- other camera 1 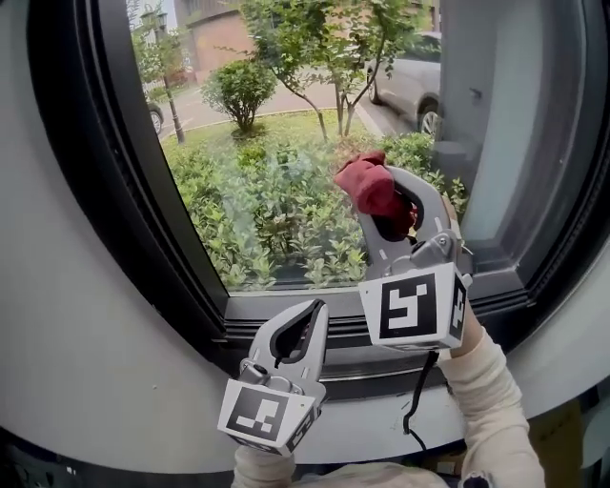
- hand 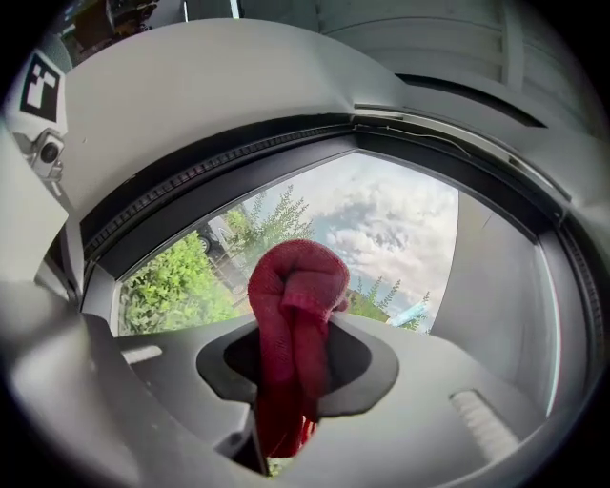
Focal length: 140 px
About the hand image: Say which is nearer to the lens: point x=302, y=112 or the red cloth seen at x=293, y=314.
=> The red cloth seen at x=293, y=314
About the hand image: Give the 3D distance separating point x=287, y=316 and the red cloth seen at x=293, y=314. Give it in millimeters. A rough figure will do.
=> About 3 mm
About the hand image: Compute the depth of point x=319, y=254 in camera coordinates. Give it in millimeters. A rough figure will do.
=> About 84 mm
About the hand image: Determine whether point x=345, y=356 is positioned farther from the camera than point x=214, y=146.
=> No
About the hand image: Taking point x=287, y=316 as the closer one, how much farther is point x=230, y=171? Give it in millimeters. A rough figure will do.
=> About 156 mm
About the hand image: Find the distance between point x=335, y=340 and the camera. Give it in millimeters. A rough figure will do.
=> About 74 mm
